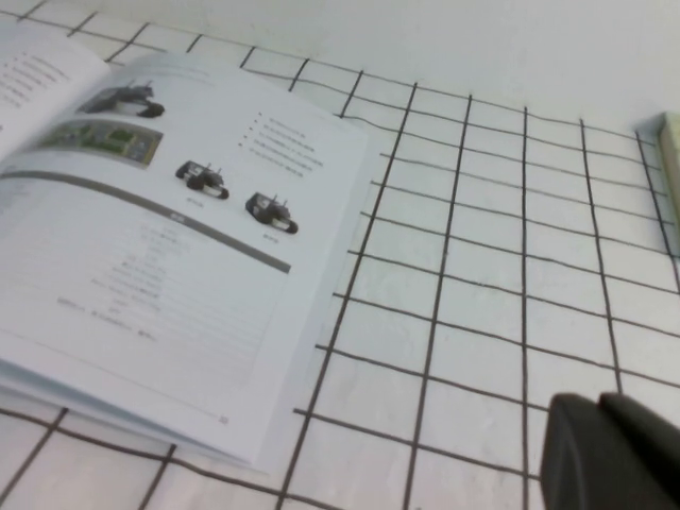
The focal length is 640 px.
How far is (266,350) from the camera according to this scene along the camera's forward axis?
301mm

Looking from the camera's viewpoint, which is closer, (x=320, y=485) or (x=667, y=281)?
(x=320, y=485)

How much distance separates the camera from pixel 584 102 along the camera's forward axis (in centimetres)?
53.2

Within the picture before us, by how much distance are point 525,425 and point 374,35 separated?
349 millimetres

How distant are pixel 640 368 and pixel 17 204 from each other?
32.2 centimetres

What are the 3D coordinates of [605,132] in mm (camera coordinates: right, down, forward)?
(215, -110, 524)

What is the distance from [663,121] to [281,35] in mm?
320

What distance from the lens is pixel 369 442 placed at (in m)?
0.281

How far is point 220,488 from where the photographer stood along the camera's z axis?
25.5 centimetres

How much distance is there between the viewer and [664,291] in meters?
0.387

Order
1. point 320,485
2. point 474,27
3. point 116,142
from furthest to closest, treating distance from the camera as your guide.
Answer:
point 474,27, point 116,142, point 320,485

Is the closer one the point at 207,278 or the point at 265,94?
the point at 207,278

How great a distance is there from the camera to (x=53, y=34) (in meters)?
0.471

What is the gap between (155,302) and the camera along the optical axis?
0.293 meters

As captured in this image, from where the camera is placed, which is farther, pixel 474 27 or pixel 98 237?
pixel 474 27

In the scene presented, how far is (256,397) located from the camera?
0.283 meters

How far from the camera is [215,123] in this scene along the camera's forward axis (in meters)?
0.400

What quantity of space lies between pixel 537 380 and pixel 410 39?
0.315m

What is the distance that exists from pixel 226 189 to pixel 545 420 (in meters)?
0.204

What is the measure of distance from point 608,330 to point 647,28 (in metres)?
0.264

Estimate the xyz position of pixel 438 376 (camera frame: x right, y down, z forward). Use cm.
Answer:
(4.9, 5.2, 31.3)

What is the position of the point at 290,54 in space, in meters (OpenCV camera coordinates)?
(-0.039, -0.178, 0.538)

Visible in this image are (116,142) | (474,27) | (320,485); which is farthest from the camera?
(474,27)
